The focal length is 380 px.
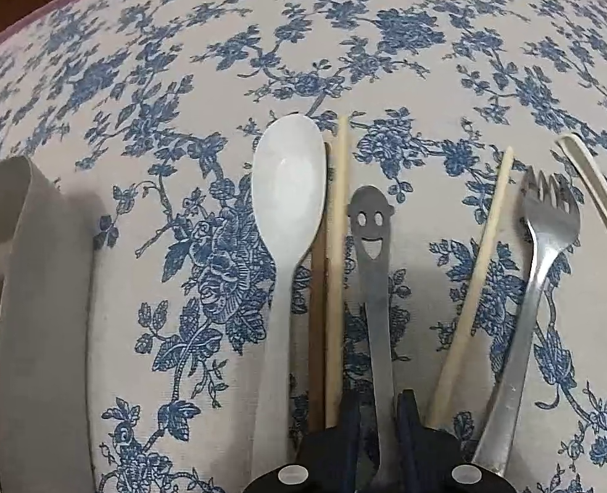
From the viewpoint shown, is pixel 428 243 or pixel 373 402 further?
pixel 428 243

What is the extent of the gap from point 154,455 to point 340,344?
0.274ft

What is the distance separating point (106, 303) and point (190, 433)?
6.9 centimetres

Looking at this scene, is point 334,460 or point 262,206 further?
point 262,206

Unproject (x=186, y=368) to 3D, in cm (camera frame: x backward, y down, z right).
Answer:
(-13.4, 4.4, -4.6)

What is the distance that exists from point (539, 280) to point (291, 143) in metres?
0.118

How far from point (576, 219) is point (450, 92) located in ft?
0.331

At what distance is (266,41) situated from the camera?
23.0 cm

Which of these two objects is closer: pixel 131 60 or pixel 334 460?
pixel 334 460

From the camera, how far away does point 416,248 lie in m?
0.148

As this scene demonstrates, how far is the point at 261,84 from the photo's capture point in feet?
0.676

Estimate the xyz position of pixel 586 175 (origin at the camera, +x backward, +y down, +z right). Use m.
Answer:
(-0.159, -0.045, 0.147)

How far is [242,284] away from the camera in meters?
0.148

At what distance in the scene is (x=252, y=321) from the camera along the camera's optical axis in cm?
14.0

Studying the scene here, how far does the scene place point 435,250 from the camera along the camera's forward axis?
0.147 meters

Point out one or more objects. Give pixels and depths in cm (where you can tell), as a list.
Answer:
- metal spoon (375,283): 14.2 cm
- metal fork (535,307): 13.1 cm
- grey holder (47,320)
- white spoon (280,233): 15.1 cm

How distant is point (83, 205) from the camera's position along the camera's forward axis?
0.588 feet

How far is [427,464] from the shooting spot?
7.4cm
